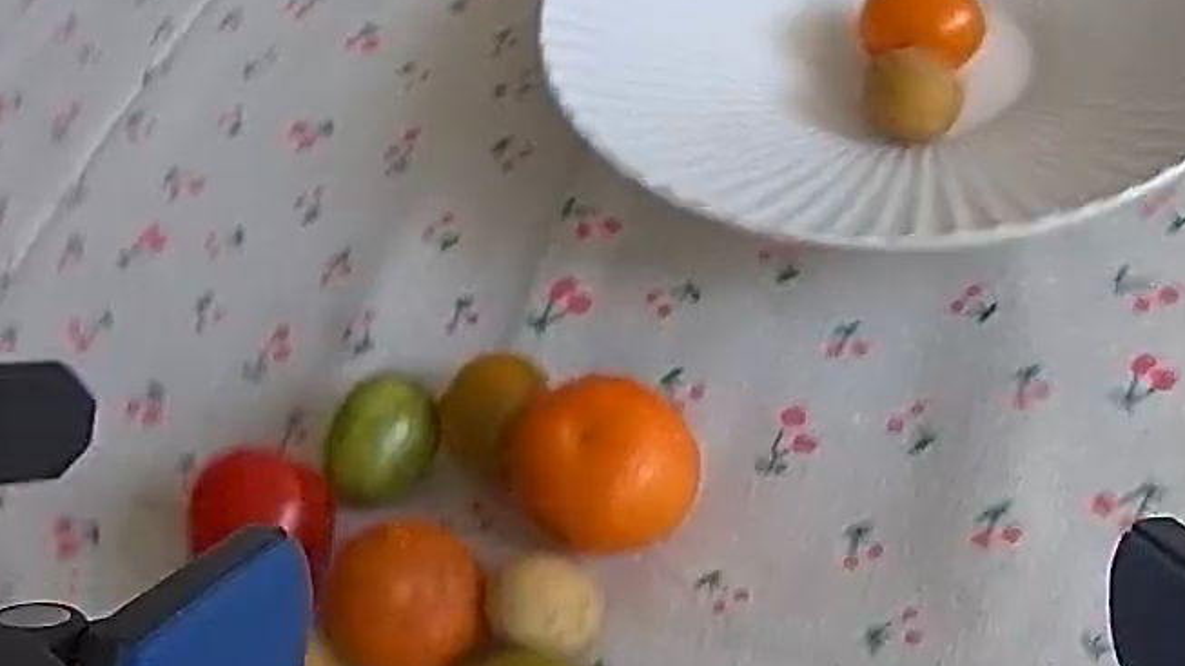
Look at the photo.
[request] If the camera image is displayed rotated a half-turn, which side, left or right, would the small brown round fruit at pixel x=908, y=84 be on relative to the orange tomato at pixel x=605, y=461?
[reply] left
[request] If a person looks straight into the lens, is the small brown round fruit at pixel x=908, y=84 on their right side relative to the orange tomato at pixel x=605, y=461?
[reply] no
